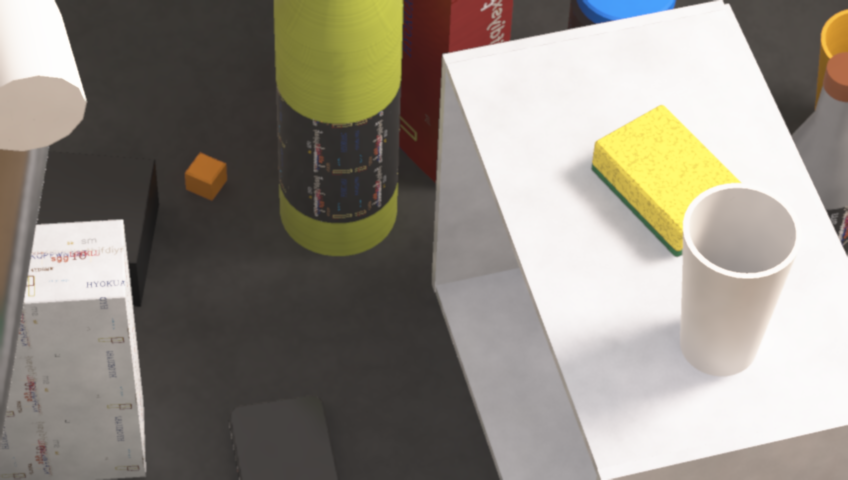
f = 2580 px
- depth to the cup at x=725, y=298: 1.47 m.
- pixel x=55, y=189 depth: 1.88 m.
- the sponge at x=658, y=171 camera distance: 1.61 m.
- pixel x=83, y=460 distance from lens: 1.77 m.
